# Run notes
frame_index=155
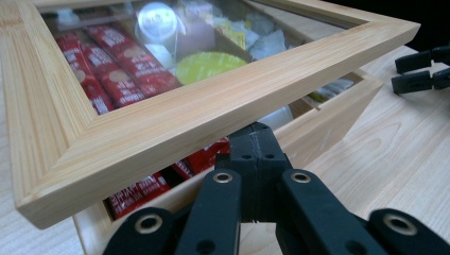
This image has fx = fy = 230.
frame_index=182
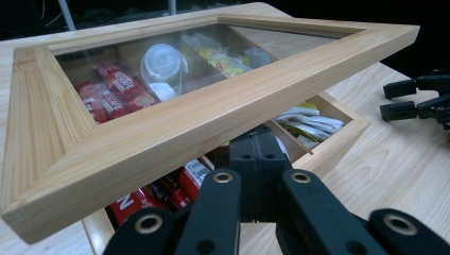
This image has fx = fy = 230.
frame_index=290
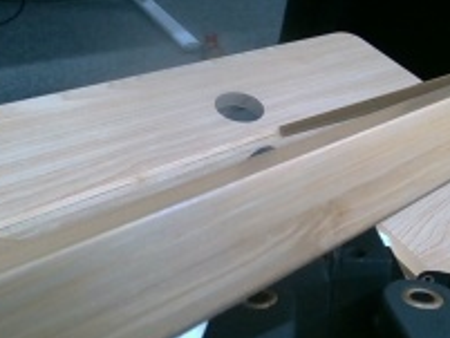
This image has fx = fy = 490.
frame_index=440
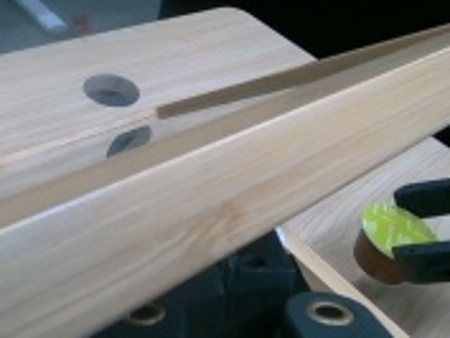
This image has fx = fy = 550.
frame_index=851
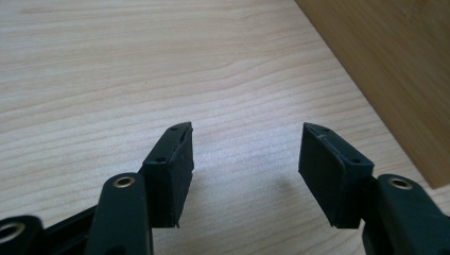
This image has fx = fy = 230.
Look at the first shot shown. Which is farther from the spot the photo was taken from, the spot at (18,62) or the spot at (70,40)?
the spot at (70,40)
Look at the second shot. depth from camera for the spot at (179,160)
approx. 3.0 in
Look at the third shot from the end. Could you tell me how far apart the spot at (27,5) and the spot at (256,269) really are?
approx. 82.0 in
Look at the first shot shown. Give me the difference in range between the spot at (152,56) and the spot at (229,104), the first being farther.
approx. 3.4 in
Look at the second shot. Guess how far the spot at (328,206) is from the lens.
approx. 2.3 in
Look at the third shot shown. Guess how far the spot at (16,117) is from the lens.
approx. 16.9 in
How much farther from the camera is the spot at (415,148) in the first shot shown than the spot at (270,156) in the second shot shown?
6.6 in
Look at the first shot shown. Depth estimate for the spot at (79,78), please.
approx. 5.7 in
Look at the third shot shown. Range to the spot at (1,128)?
approx. 16.5 in
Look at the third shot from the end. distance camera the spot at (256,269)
approx. 2.5 in
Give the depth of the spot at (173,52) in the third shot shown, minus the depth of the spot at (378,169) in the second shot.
61.1 in
